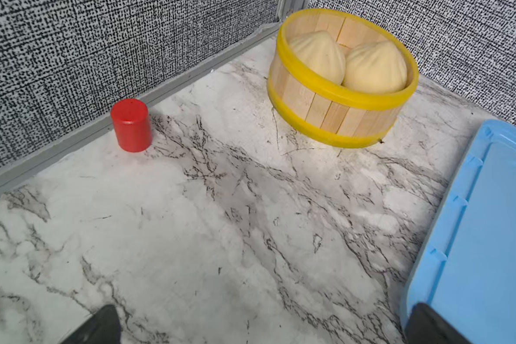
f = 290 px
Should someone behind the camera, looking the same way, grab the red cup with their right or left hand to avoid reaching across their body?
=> left
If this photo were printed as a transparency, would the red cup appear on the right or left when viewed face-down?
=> right
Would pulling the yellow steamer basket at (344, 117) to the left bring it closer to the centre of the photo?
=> yes
